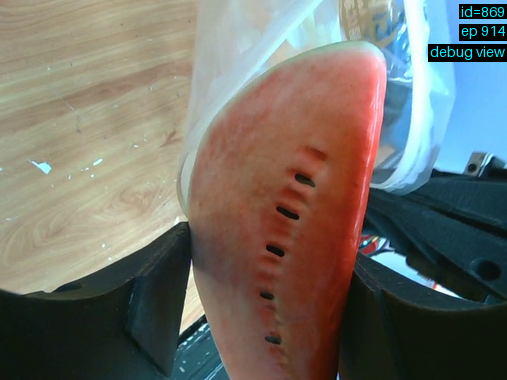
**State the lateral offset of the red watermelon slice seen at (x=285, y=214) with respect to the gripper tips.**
For the fingers to line up with the red watermelon slice seen at (x=285, y=214), the hand should shift 1.0 centimeters right.

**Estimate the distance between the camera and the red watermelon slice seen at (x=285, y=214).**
The camera sees the red watermelon slice seen at (x=285, y=214) at a depth of 9.5 centimeters.

